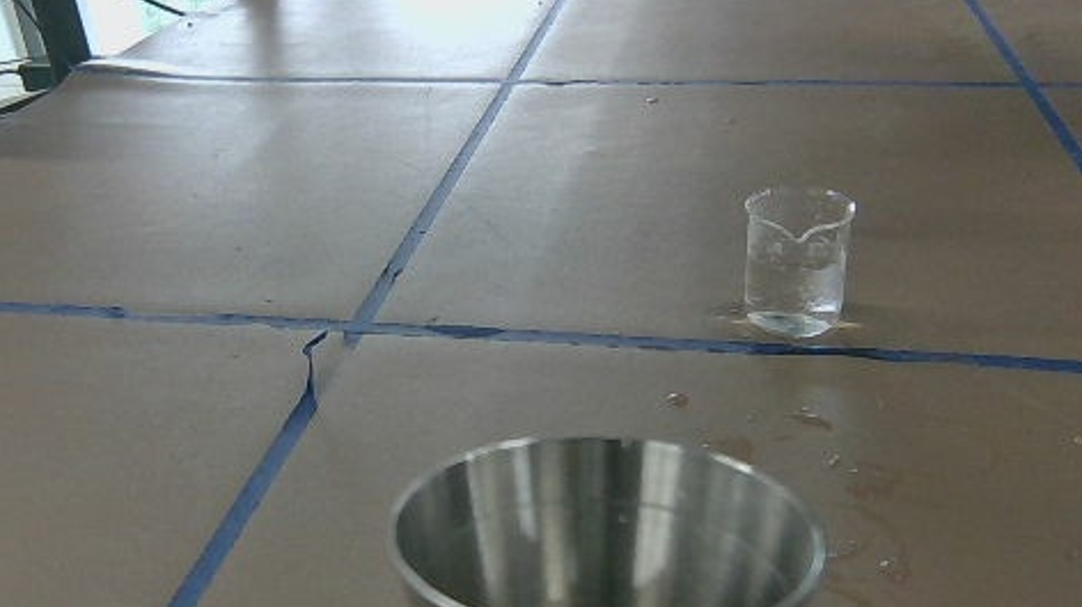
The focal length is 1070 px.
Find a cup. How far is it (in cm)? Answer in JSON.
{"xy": [801, 301], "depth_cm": 50.6}
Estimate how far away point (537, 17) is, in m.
1.048
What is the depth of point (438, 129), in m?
0.790
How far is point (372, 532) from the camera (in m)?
0.406
